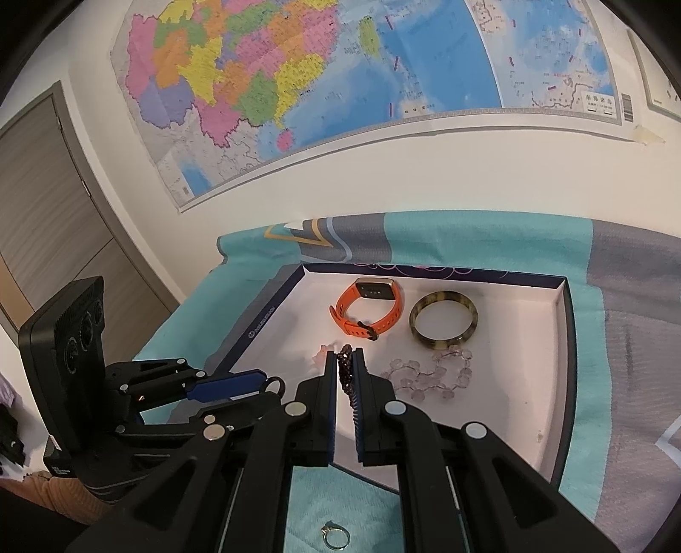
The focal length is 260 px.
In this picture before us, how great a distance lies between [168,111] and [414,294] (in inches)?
23.23

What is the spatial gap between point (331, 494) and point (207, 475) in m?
0.140

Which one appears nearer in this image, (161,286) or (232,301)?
(232,301)

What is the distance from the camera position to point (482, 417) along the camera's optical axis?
14.7 centimetres

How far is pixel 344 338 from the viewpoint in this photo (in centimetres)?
25.0

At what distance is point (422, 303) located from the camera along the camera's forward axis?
0.776ft

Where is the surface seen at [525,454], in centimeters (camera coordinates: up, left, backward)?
(-10.4, -11.9, -11.3)

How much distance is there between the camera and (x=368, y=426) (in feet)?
0.239

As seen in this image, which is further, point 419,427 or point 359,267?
point 359,267

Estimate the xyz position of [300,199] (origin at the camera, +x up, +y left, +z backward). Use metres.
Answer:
(0.147, 0.065, -0.383)

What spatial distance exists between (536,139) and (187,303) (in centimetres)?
60.6

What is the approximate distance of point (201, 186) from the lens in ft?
1.600

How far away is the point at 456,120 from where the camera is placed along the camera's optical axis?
0.648 feet

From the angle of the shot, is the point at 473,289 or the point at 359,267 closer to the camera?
the point at 473,289

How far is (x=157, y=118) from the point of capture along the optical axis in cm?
38.1

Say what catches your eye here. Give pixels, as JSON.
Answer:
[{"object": "gold ring", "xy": [336, 537]}]

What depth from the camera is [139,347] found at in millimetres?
1137

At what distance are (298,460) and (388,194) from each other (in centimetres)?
30.3
